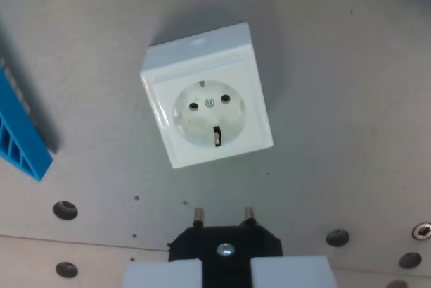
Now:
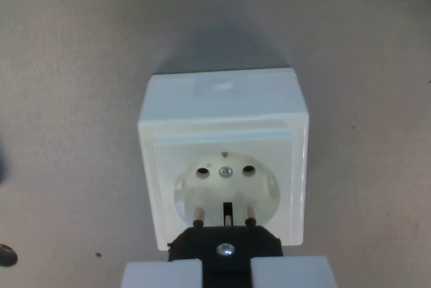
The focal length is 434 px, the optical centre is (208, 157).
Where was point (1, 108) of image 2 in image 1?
[49, 92]
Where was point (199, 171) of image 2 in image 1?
[191, 106]
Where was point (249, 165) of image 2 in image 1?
[225, 94]
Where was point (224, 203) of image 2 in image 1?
[214, 128]
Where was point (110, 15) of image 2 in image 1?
[112, 9]
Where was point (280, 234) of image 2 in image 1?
[254, 138]
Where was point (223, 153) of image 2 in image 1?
[200, 82]
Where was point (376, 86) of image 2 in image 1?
[311, 24]
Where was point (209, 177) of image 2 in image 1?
[198, 109]
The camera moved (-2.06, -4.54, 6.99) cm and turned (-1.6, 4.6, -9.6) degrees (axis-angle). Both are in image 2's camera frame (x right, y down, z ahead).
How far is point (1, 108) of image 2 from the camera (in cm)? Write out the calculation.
Match in image 1: (49, 92)
Lens distortion: small
With the camera's turn undone = (49, 92) rotated by (1.6, -4.6, 9.6) degrees = (22, 48)
Shift in y = 48 - 108 = -60 px
Pixels from centre = 48 - 157 = -109 px
Depth = (focal length · move down - pixels from centre · move ahead) / shift = (434 · (-4.54) - (-109) · 6.99) / (-60) = (-1970.36 - (-761.91)) / (-60) = -1208.45 / (-60) = 20.1 cm
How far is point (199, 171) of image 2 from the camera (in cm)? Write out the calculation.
Match in image 1: (191, 106)
Lens distortion: small
With the camera's turn undone = (191, 106) rotated by (1.6, -4.6, 9.6) degrees = (166, 88)
Shift in y = 88 - 171 = -83 px
Pixels from centre = 88 - 157 = -69 px
Depth = (focal length · move down - pixels from centre · move ahead) / shift = (434 · (-4.54) - (-69) · 6.99) / (-83) = (-1970.36 - (-482.31)) / (-83) = -1488.05 / (-83) = 17.9 cm
